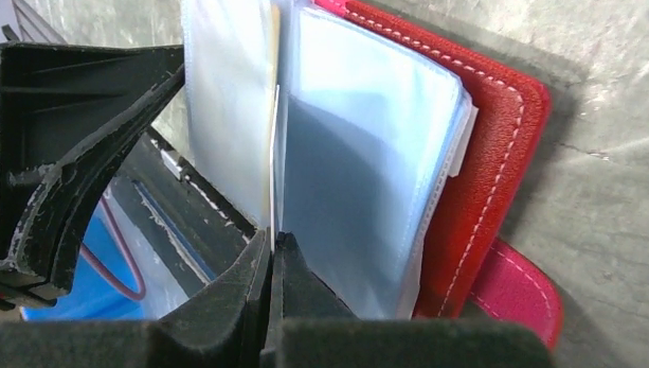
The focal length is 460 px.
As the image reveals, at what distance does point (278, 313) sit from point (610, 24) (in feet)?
0.253

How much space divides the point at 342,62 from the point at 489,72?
43 mm

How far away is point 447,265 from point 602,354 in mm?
38

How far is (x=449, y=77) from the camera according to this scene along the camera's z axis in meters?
0.102

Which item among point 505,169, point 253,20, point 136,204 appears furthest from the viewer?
point 136,204

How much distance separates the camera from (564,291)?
0.107 metres

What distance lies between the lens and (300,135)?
152 millimetres

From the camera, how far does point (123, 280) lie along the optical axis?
0.501 meters

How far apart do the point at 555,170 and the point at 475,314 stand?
4.9cm

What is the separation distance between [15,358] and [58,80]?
201 millimetres

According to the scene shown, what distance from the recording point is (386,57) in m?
0.116

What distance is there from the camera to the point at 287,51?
0.144 metres

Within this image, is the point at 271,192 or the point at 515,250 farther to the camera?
the point at 271,192

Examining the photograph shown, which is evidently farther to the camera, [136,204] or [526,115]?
[136,204]

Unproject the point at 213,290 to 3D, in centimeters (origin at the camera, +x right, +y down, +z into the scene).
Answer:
(-2.3, 2.2, 9.3)

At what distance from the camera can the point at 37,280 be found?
16.4cm

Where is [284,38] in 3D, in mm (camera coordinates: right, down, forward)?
(-13, -45, 143)

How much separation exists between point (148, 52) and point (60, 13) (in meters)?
0.286

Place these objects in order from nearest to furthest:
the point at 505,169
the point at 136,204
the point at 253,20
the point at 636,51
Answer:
the point at 636,51 < the point at 505,169 < the point at 253,20 < the point at 136,204

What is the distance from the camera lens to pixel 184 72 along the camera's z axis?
7.86 inches

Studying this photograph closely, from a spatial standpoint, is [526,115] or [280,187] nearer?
[526,115]

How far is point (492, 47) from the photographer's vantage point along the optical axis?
3.98 inches

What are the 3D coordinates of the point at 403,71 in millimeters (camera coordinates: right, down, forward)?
(19, -27, 112)
